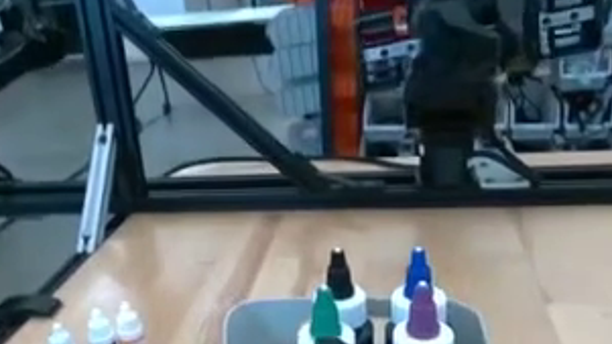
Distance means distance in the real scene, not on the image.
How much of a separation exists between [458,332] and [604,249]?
30.1 cm

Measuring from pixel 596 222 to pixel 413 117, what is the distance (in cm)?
20.6

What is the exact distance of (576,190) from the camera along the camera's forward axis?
69.9 cm

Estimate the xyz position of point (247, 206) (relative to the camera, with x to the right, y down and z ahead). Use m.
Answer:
(-0.069, 0.040, 0.745)

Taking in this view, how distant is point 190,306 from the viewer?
0.542 m

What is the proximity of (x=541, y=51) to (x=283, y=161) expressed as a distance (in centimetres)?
29.3

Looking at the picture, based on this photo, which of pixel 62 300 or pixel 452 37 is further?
pixel 62 300

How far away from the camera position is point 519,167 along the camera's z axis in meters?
0.717

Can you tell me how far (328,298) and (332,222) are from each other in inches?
15.85

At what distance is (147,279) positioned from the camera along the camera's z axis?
59.3 cm

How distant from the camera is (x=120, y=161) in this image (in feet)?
2.438

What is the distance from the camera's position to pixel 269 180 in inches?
30.59

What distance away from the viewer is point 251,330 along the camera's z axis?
14.58 inches

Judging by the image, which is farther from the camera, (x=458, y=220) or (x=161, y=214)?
(x=161, y=214)

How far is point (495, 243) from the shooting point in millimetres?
624

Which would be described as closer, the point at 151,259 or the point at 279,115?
the point at 151,259

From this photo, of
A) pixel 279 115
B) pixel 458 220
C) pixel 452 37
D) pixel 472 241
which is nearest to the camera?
pixel 452 37

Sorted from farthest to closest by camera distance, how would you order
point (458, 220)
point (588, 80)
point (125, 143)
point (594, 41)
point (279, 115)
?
point (279, 115), point (588, 80), point (125, 143), point (458, 220), point (594, 41)

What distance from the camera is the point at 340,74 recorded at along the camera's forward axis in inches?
104.85

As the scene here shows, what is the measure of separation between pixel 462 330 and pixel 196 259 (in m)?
0.337

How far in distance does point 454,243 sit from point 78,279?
0.358 meters

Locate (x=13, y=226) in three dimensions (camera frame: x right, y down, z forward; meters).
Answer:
(-1.453, 0.269, 3.120)

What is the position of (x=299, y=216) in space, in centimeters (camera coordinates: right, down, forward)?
(-0.9, 5.0, 71.6)
